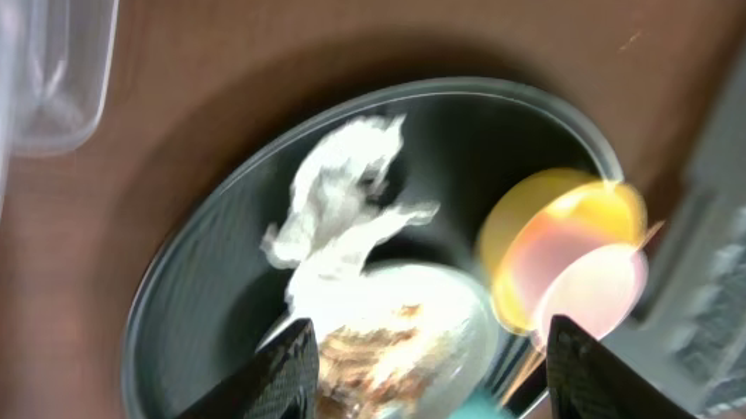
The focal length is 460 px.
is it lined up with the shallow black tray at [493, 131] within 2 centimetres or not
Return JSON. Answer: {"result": false}
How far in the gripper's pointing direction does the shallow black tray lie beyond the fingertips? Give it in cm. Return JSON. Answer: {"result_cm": 20.5}
